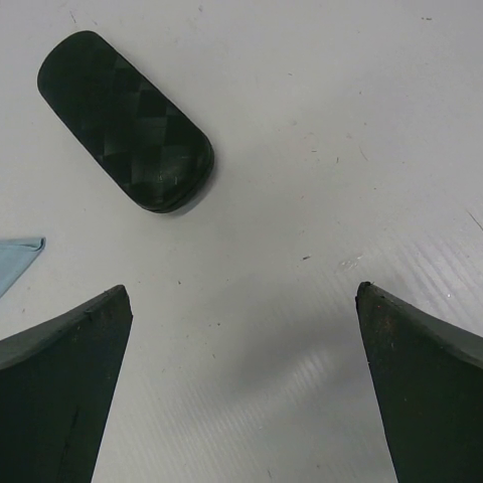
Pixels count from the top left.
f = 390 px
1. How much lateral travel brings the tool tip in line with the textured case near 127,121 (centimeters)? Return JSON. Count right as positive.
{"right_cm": -7.2}
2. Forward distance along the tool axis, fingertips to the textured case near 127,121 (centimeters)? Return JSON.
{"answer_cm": 12.7}
